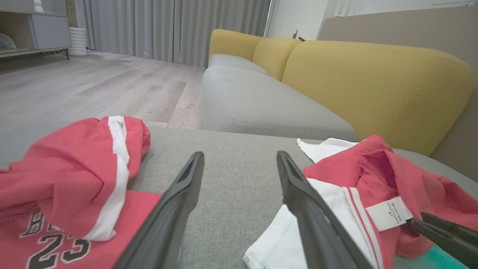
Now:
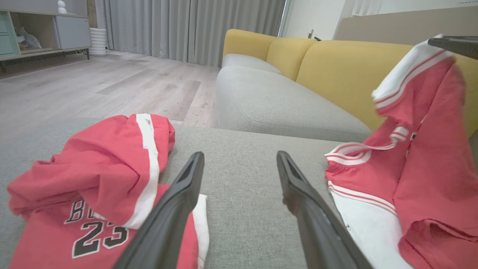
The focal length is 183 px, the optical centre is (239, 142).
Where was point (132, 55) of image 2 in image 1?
[114, 55]
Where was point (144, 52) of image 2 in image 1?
[128, 52]
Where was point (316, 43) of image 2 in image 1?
[300, 43]
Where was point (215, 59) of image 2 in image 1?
[201, 59]
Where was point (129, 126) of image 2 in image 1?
[99, 129]
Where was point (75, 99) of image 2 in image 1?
[53, 101]
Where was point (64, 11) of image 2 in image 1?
[41, 9]
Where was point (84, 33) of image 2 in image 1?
[63, 33]
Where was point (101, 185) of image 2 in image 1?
[56, 196]
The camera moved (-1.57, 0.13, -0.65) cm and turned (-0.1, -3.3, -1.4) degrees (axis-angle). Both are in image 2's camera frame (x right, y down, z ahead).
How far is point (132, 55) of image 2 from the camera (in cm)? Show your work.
Match in image 1: (114, 55)
Lens distortion: small
With the camera's turn undone = (114, 55) rotated by (0.1, 3.3, 1.4) degrees = (131, 55)
Shift in x = 131 - 132 = -1 px, too small to triangulate
Depth ≈ 303.8 cm
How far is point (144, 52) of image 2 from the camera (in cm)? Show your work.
Match in image 1: (128, 52)
Lens distortion: small
With the camera's turn undone = (128, 52) rotated by (0.1, 3.3, 1.4) degrees = (144, 52)
Shift in x = 144 - 144 = 0 px, too small to triangulate
Depth ≈ 323.8 cm
